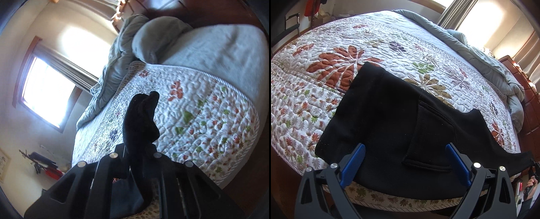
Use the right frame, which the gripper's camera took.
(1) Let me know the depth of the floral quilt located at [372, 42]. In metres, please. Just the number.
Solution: 0.263
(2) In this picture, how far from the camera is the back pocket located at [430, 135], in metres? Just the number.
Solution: 0.147
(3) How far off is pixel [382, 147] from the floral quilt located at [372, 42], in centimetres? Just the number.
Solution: 32.1
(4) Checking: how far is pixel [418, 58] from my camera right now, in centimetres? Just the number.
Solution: 33.1
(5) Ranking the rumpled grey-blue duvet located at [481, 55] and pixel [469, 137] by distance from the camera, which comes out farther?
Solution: rumpled grey-blue duvet located at [481, 55]
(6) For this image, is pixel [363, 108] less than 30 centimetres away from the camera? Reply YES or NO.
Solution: YES
